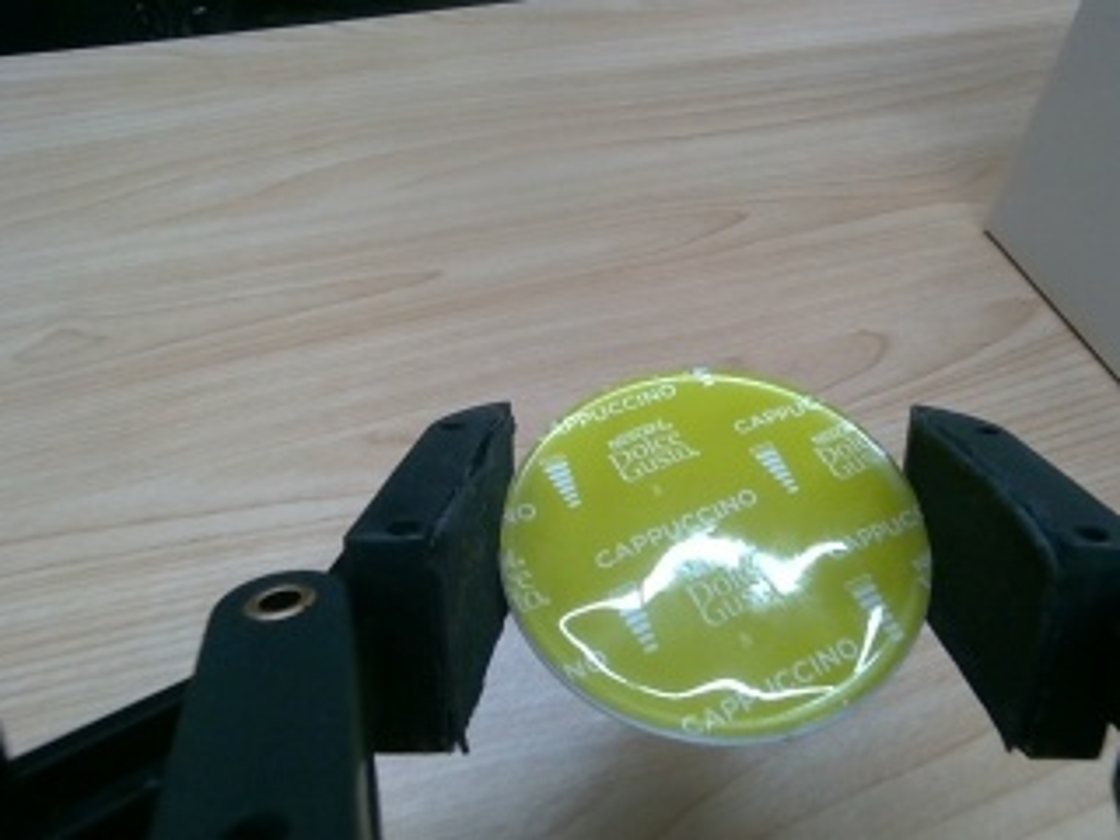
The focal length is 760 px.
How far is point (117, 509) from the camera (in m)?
0.173
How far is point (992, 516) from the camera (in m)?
0.080
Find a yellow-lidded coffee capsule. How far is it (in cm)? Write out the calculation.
Position in the image: (715, 554)
Endpoints: (506, 532), (930, 585)
Apparent size = √((930 - 506)² + (585 - 532)²) = 427 px
True size ≈ 5.0 cm
Distance from the camera = focal length · true size / apparent size = 760 · 5.0 / 427 = 8.9 cm
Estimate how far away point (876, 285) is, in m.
0.227
